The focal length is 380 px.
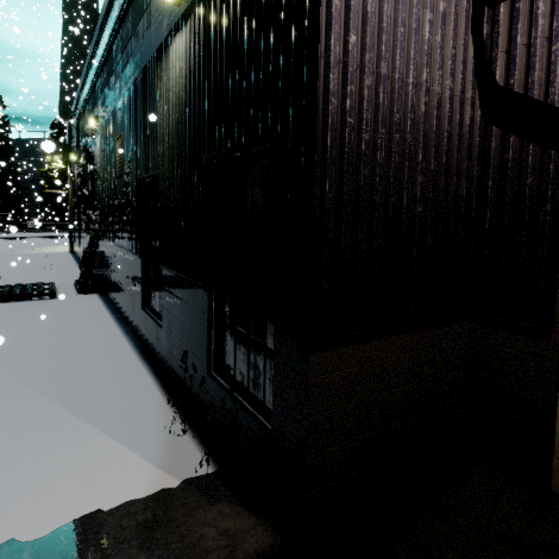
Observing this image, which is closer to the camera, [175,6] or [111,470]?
[111,470]

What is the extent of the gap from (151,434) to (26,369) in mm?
3177

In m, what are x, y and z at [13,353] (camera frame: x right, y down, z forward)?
(-4.76, 1.27, 7.11)

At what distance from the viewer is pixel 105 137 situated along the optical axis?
35.7ft

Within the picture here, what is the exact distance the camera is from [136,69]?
7147 millimetres

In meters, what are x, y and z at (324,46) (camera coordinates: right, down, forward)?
(0.31, -1.61, 2.46)

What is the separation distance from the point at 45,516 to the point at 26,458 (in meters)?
1.01

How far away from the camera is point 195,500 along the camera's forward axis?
11.8 feet

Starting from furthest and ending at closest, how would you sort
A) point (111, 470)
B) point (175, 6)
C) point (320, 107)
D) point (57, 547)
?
point (175, 6) > point (111, 470) > point (57, 547) > point (320, 107)

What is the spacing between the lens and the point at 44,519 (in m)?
3.42

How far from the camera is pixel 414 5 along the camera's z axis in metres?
2.83

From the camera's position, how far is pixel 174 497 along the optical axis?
364 centimetres

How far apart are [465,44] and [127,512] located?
16.6 ft

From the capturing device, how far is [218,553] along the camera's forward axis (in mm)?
2924

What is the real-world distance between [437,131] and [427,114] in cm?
18

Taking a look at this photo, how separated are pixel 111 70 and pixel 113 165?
10.2 feet

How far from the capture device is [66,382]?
6.00 metres

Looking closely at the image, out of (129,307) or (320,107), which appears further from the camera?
(129,307)

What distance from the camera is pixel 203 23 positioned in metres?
4.13

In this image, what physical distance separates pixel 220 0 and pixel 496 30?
2.74 m

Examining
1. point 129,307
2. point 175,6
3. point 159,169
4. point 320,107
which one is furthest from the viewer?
point 129,307

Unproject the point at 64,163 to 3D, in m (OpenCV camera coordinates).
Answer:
(-29.86, -16.50, 52.51)

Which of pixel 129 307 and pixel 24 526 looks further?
pixel 129 307
